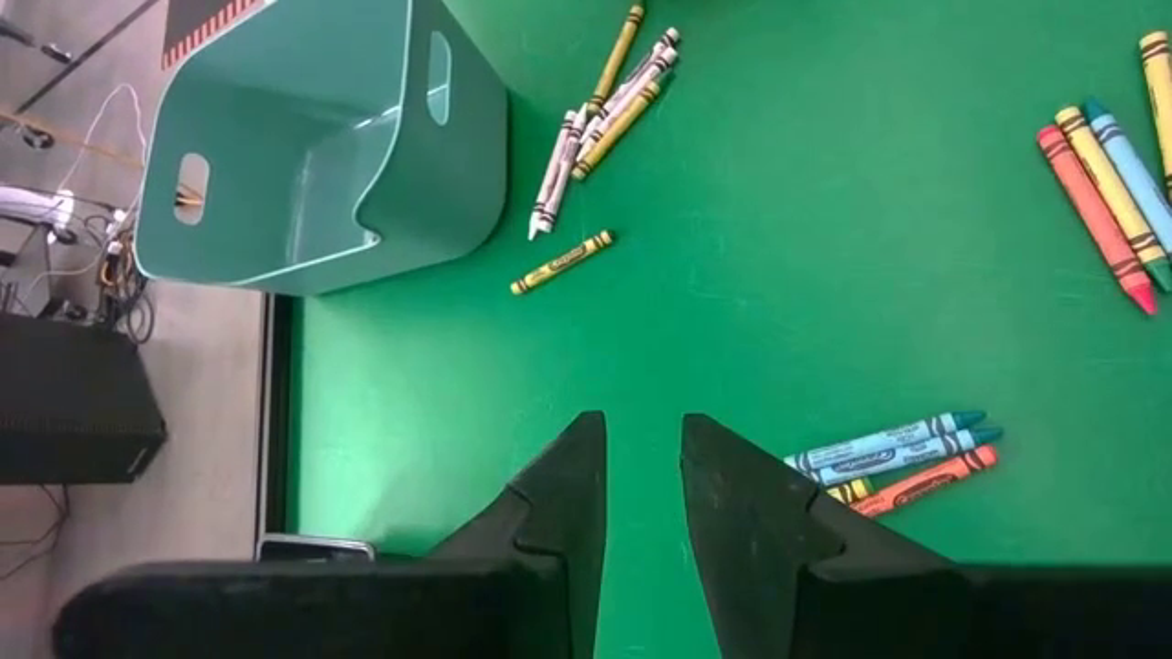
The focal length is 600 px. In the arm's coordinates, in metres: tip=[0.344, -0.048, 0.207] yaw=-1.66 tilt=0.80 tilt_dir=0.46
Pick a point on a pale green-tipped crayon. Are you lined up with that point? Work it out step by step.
Pale green-tipped crayon: pixel (949, 421)
Going straight down, the gripper lands at: (821, 488)
Gap right in the image ≈ 0.059 m
Gap up in the image ≈ 0.026 m
Image right, in the arm's axes = (cos(yaw), sin(yaw)) = (cos(-1.66), sin(-1.66)) = (-0.089, -0.996)
Image up, in the arm's axes = (-sin(yaw), cos(yaw)) = (0.996, -0.089)
Move = gap right × image right + gap up × image up = 0.059 × (-0.089, -0.996) + 0.026 × (0.996, -0.089) = (0.021, -0.061) m
Target = tip + move = (0.344, -0.048) + (0.021, -0.061) = (0.365, -0.109) m
Distance to move = √(0.021² + (-0.061)²) = 0.065 m
Lined up (within 0.02 m)? 0.065 ≥ 0.02, so no
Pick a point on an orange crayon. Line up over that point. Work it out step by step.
Orange crayon: pixel (898, 495)
Going straight down, the gripper lands at: (821, 488)
Gap right in the image ≈ 0.033 m
Gap up in the image ≈ -0.004 m
Image right, in the arm's axes = (cos(yaw), sin(yaw)) = (cos(-1.66), sin(-1.66)) = (-0.089, -0.996)
Image up, in the arm's axes = (-sin(yaw), cos(yaw)) = (0.996, -0.089)
Move = gap right × image right + gap up × image up = 0.033 × (-0.089, -0.996) + (-0.004) × (0.996, -0.089) = (-0.007, -0.033) m
Target = tip + move = (0.344, -0.048) + (-0.007, -0.033) = (0.337, -0.081) m
Distance to move = √((-0.007)² + (-0.033)²) = 0.034 m
Already lined up (within 0.02 m)? 0.034 ≥ 0.02, so no
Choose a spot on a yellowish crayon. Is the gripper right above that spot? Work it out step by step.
Yellowish crayon: pixel (596, 244)
Going straight down, the gripper lands at: (821, 488)
Gap right in the image ≈ -0.115 m
Gap up in the image ≈ 0.151 m
Image right, in the arm's axes = (cos(yaw), sin(yaw)) = (cos(-1.66), sin(-1.66)) = (-0.089, -0.996)
Image up, in the arm's axes = (-sin(yaw), cos(yaw)) = (0.996, -0.089)
Move = gap right × image right + gap up × image up = -0.115 × (-0.089, -0.996) + 0.151 × (0.996, -0.089) = (0.161, 0.101) m
Target = tip + move = (0.344, -0.048) + (0.161, 0.101) = (0.505, 0.053) m
Distance to move = √(0.161² + 0.101²) = 0.190 m
Lined up (within 0.02 m)? 0.190 ≥ 0.02, so no
